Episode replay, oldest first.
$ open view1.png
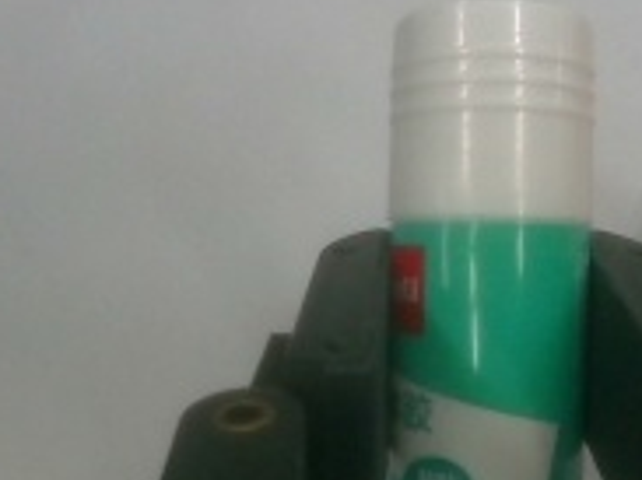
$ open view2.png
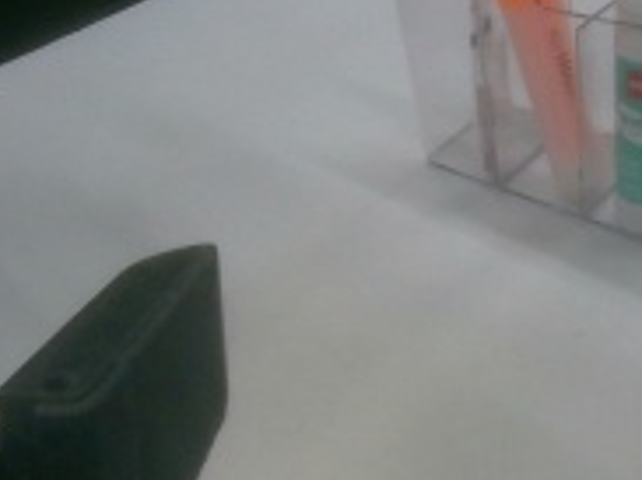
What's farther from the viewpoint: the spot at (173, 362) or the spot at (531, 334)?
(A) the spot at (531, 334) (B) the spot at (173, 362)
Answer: (A)
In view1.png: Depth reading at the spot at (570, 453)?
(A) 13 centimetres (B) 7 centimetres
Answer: (B)
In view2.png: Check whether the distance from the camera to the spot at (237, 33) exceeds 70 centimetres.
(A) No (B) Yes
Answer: (A)
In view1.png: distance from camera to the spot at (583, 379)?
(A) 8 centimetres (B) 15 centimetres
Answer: (A)
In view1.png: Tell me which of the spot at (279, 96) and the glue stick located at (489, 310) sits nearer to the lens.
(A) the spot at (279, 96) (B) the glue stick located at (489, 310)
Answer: (B)
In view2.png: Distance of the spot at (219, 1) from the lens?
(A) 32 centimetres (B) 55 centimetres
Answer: (B)
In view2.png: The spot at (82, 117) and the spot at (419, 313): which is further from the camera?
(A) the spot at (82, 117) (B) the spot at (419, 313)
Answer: (A)
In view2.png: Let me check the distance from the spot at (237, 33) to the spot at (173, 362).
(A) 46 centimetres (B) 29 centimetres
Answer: (A)
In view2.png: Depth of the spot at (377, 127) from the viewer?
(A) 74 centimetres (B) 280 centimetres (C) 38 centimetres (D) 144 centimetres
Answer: (C)
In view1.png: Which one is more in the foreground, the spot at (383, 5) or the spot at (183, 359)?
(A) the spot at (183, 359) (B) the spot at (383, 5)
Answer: (A)
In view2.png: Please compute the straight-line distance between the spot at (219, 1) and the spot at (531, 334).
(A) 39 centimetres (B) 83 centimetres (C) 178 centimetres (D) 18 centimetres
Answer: (A)
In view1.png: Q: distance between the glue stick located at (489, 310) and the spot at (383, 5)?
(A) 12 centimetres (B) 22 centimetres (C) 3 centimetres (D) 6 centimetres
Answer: (B)
